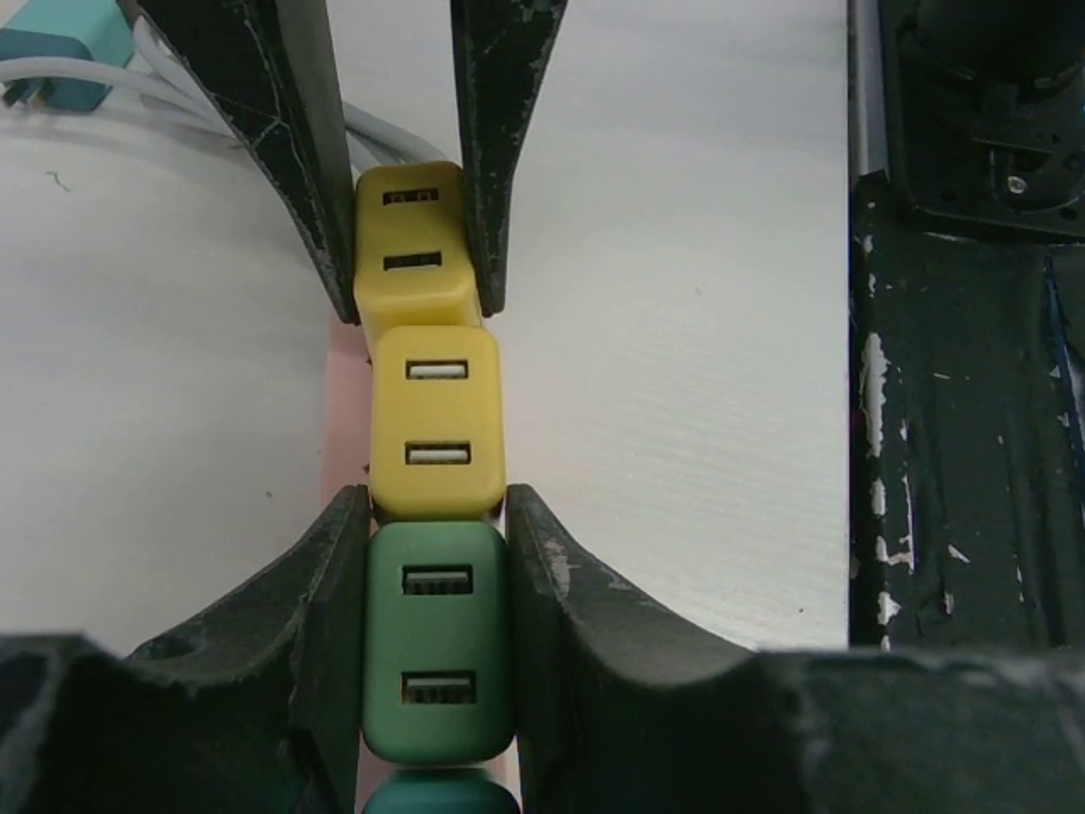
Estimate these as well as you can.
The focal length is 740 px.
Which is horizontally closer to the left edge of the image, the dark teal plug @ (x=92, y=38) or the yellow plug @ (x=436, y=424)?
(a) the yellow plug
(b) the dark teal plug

(b)

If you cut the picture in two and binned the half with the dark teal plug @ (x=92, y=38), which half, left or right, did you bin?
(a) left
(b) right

(a)

